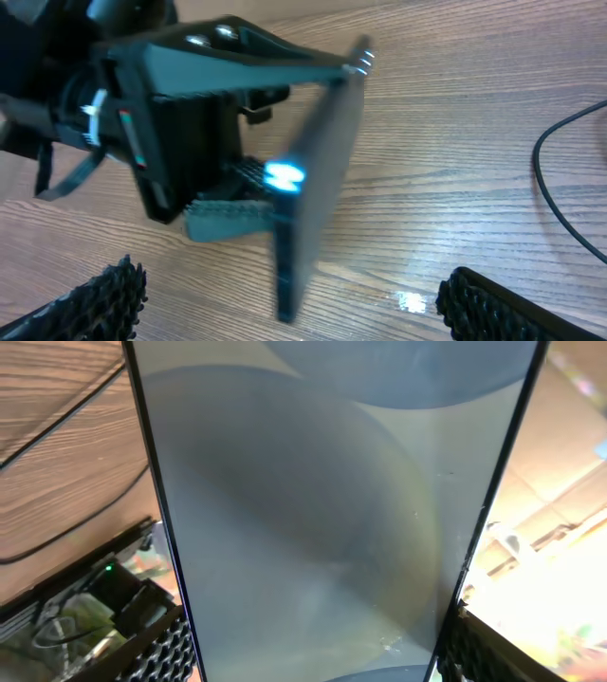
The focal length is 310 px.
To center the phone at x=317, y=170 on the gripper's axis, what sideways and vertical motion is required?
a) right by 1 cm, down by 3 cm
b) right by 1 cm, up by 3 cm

b

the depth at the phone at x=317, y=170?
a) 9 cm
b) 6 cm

a

